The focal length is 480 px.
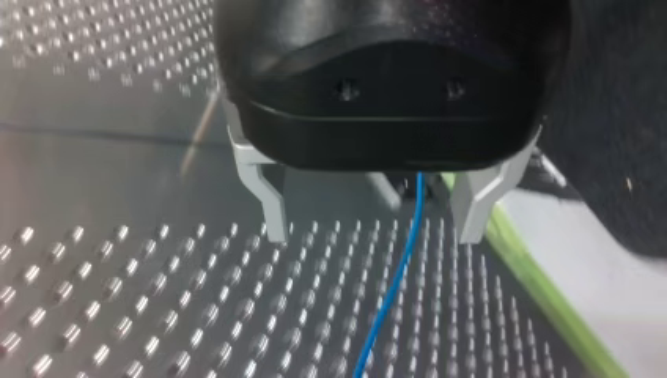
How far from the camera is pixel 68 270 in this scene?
20.6cm

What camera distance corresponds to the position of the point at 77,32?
0.321m

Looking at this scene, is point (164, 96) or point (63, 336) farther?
point (164, 96)

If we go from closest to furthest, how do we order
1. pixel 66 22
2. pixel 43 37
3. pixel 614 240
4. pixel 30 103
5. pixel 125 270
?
pixel 125 270 < pixel 30 103 < pixel 43 37 < pixel 66 22 < pixel 614 240

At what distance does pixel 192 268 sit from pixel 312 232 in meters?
0.089

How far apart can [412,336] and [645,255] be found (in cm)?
48.8

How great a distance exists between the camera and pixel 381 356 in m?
0.267

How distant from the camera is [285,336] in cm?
24.2

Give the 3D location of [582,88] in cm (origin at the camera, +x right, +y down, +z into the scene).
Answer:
(35.7, -16.8, 70.3)

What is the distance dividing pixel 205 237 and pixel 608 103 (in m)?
0.628

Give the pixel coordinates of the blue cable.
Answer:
(397,276)

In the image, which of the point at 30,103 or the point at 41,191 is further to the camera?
the point at 30,103

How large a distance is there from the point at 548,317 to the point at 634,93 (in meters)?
0.413

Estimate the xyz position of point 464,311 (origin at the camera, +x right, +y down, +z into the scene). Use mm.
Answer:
(89, 75, 338)

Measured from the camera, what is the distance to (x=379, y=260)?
326 mm

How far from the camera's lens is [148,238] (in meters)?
0.239

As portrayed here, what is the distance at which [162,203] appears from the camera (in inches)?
10.20

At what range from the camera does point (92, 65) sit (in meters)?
0.306
